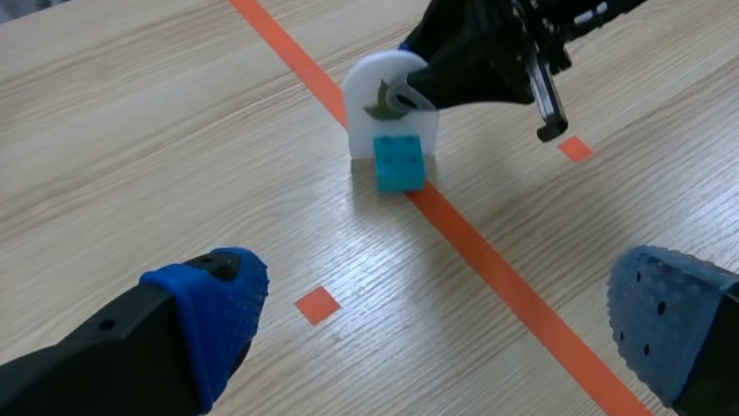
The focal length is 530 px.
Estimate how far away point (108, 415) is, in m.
0.076
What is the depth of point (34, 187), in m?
0.364
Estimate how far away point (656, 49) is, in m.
0.446
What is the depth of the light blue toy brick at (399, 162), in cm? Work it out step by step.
Physical size ≈ 3.7 cm
Opposite edges: (399, 136), (399, 191)
Apparent size = 191 - 136 = 55 px
Depth = focal length * physical size / apparent size = 530 * 3.7 / 55 = 35.7 cm
